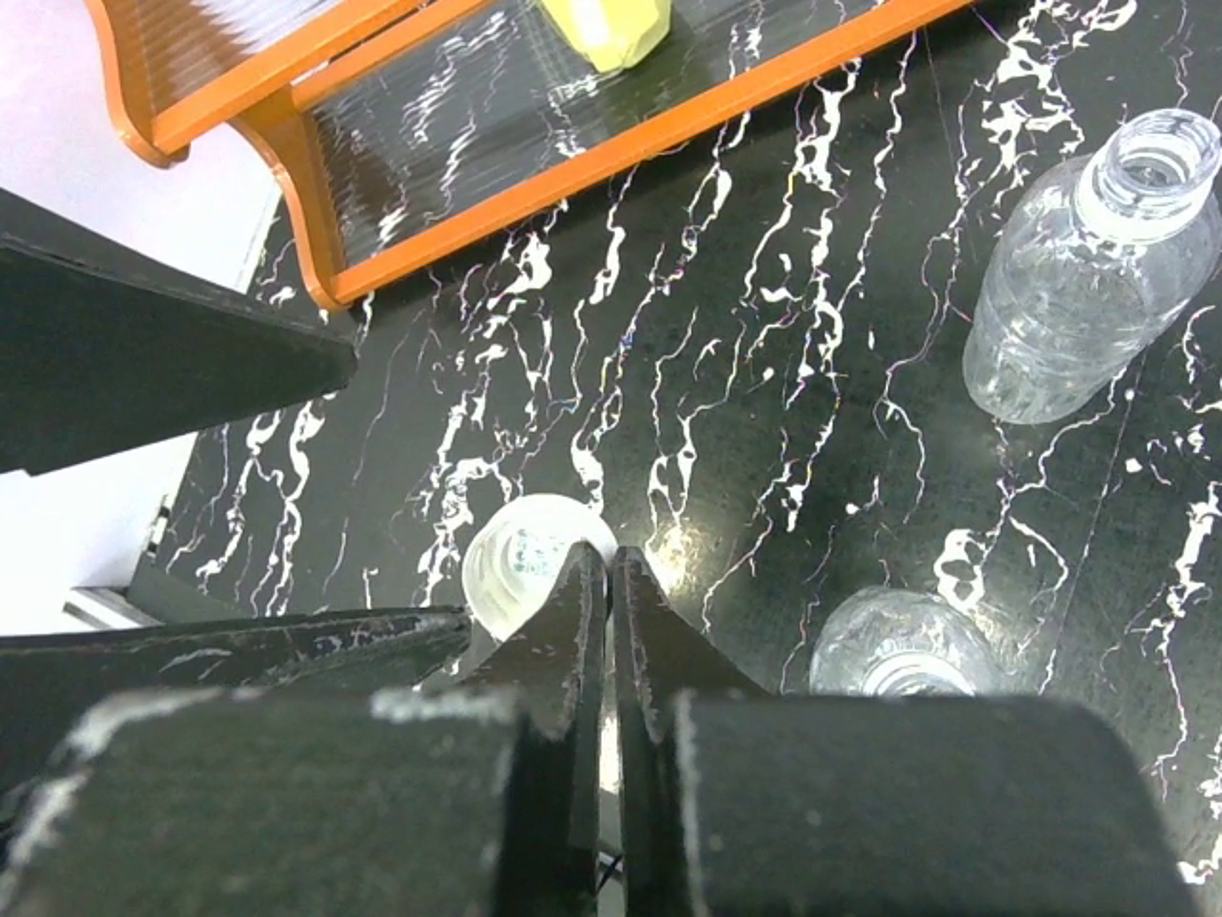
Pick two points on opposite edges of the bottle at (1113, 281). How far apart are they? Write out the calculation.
Real span ~ 6.3 cm
Opposite edges: (1027, 195), (1162, 330)
Span in the image = sqrt((1162 - 1027)**2 + (330 - 195)**2) = 191 px
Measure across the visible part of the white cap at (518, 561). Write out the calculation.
Real span ~ 3.1 cm
Opposite edges: (467, 599), (589, 511)
Span in the image = sqrt((589 - 467)**2 + (599 - 511)**2) = 150 px
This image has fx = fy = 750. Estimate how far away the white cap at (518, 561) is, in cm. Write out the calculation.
Distance from the camera = focal length * real span / span in the image = 750 * 3.1 / 150 = 15.5 cm
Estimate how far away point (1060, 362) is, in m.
0.28
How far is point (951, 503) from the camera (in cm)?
39.3
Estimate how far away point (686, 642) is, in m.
0.10
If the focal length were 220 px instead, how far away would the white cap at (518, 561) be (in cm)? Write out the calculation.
Distance from the camera = focal length * real span / span in the image = 220 * 3.1 / 150 = 4.5 cm
